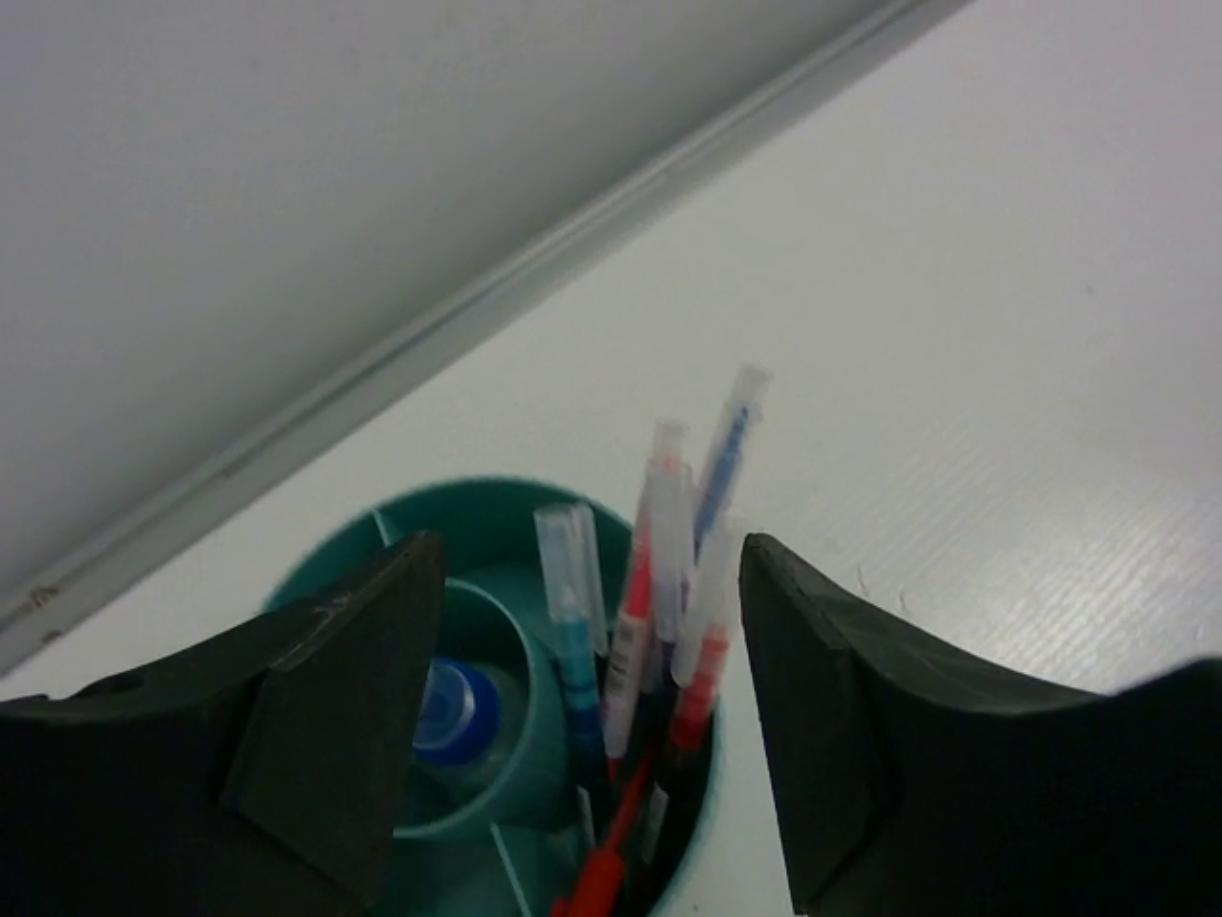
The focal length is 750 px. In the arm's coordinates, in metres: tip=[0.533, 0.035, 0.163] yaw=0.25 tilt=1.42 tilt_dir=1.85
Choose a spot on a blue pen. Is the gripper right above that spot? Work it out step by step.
Blue pen: at (566, 526)
Where the gripper would land: (637, 640)
Error right in the image ≈ -0.013 m
Error up in the image ≈ 0.022 m
Image right, in the arm's axes = (cos(yaw), sin(yaw)) = (cos(0.25), sin(0.25)) = (0.969, 0.247)
Image up, in the arm's axes = (-sin(yaw), cos(yaw)) = (-0.247, 0.969)
Move = error right · image right + error up · image up = -0.013 · (0.969, 0.247) + 0.022 · (-0.247, 0.969) = (-0.018, 0.018) m
Goal = tip + move = (0.533, 0.035) + (-0.018, 0.018) = (0.515, 0.053) m
Distance to move = √((-0.018)² + 0.018²) = 0.025 m
Lined up (within 0.02 m)? 0.025 ≥ 0.02, so no
